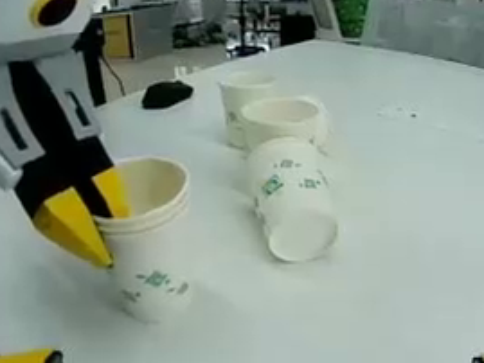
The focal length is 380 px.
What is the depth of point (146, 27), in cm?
452.0
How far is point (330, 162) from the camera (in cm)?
44.2
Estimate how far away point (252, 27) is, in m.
4.737
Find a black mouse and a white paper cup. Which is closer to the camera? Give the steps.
Black mouse: pixel (162, 94), depth ~ 63.7 cm
White paper cup: pixel (150, 247), depth ~ 20.3 cm
Compare the depths: 20.3 < 63.7
Answer: white paper cup
